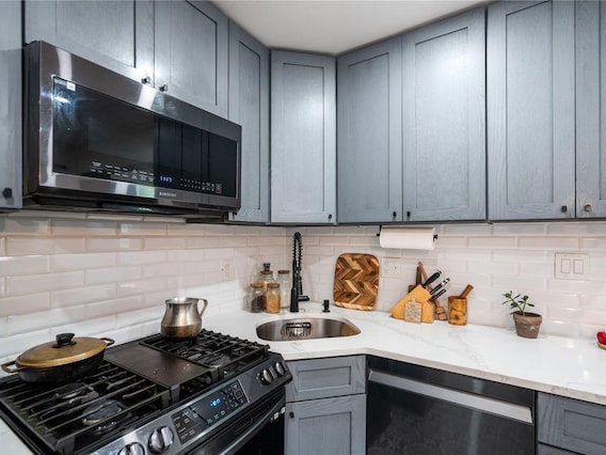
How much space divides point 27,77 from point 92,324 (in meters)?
0.92

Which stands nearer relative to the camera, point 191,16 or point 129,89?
point 129,89

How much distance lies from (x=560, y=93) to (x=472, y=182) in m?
0.47

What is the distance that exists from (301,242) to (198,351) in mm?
1179

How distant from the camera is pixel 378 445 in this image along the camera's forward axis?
1382 millimetres

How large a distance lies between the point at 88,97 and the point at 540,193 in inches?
67.7

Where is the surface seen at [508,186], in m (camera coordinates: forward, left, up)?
(1.41, -0.92, 0.18)

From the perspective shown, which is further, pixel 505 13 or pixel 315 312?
pixel 315 312

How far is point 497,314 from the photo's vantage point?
5.54 feet

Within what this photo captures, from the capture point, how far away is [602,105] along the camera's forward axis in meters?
1.23

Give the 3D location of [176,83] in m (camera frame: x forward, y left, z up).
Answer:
(1.27, 0.51, 0.58)

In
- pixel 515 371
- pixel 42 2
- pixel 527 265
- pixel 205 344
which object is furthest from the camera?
pixel 527 265

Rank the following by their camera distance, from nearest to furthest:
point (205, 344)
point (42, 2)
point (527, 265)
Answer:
point (42, 2) < point (205, 344) < point (527, 265)

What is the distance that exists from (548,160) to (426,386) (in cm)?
107

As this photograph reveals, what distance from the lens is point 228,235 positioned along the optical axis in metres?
1.96

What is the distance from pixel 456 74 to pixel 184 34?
1262 mm

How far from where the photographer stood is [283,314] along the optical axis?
1974 millimetres

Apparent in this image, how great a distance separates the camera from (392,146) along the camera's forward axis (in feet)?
5.60

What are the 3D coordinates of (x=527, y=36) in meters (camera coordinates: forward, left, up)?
(1.38, -0.98, 0.83)

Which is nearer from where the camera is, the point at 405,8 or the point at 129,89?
the point at 129,89

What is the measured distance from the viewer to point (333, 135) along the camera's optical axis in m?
1.89

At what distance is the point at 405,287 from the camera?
6.44ft

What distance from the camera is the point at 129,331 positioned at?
1.42m
